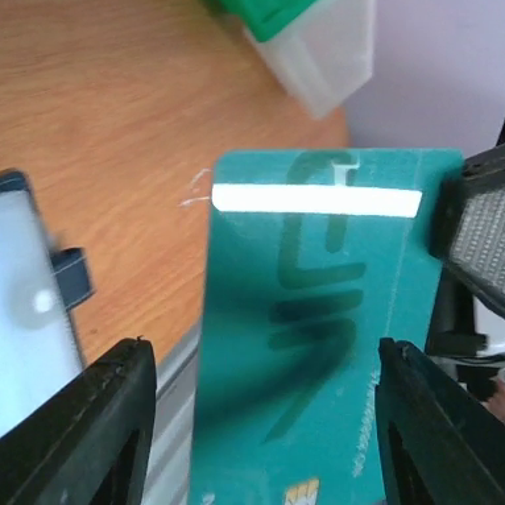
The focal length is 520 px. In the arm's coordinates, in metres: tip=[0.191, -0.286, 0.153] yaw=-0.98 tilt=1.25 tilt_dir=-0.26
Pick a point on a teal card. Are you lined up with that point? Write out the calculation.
Teal card: pixel (327, 294)
Spot straight below the gripper: (221, 364)
Gap right in the image ≈ 0.008 m
Gap up in the image ≈ 0.013 m
Image right, in the arm's axes = (cos(yaw), sin(yaw)) = (cos(-0.98), sin(-0.98)) = (0.557, -0.830)
Image up, in the arm's axes = (-sin(yaw), cos(yaw)) = (0.830, 0.557)
Move = gap right × image right + gap up × image up = 0.008 × (0.557, -0.830) + 0.013 × (0.830, 0.557) = (0.015, 0.001) m
Goal = tip + move = (0.191, -0.286) + (0.015, 0.001) = (0.206, -0.285) m
Length of the move = √(0.015² + 0.001²) = 0.015 m
Lined up (within 0.02 m)? 0.015 < 0.02, so yes
